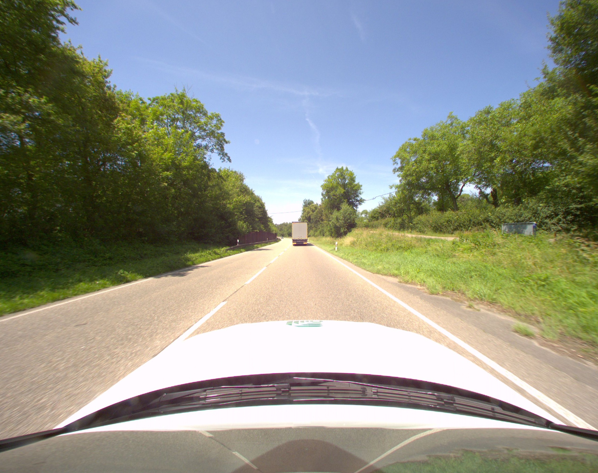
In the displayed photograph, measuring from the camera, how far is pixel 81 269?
9.36 m

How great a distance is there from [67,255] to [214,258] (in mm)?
7587

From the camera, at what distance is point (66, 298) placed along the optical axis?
6053 millimetres

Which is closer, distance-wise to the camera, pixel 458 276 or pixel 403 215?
pixel 458 276

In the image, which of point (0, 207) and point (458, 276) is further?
point (0, 207)

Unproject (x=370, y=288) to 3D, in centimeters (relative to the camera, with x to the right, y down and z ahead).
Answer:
(206, 147, 652)

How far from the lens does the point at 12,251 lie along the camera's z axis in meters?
8.56

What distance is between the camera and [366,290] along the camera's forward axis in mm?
6331

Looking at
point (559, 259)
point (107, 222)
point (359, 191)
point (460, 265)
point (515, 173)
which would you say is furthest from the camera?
point (359, 191)

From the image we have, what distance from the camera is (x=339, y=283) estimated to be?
7.30 meters

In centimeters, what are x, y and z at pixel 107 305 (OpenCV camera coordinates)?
(-443, 157, 532)

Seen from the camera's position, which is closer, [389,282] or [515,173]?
[389,282]

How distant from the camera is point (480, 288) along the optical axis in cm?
547

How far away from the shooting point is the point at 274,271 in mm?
10158

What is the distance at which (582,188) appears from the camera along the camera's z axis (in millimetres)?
6102

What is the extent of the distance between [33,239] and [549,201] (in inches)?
1174

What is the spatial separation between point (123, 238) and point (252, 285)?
1223cm

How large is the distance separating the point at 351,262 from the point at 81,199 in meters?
13.7

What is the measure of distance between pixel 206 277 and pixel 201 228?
56.7ft

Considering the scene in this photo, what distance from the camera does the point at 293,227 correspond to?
36.2 meters

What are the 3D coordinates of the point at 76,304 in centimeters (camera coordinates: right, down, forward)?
(-524, 157, 542)

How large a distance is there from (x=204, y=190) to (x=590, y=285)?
87.1 feet

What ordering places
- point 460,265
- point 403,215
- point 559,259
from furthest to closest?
point 403,215, point 460,265, point 559,259
